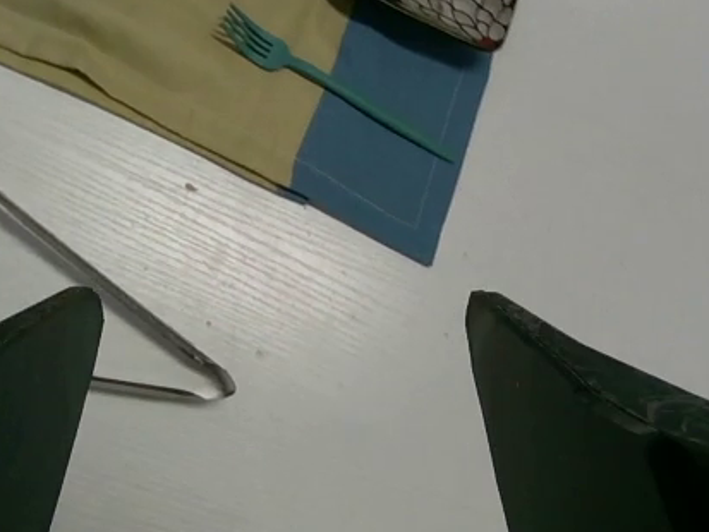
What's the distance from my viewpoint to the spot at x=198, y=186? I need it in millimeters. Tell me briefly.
Looks like 389mm.
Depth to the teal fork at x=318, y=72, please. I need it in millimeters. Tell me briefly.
Estimated at 421mm.
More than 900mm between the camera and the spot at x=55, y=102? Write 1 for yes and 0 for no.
0
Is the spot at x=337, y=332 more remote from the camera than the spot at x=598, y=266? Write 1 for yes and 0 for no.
0
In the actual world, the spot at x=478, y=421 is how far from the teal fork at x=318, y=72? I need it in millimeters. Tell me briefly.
The distance is about 245mm.
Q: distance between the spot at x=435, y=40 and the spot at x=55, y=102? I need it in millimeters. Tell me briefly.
Straight line: 255mm.
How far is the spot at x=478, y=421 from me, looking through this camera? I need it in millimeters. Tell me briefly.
The depth is 444mm.
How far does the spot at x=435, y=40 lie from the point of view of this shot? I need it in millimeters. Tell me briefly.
The depth is 467mm.
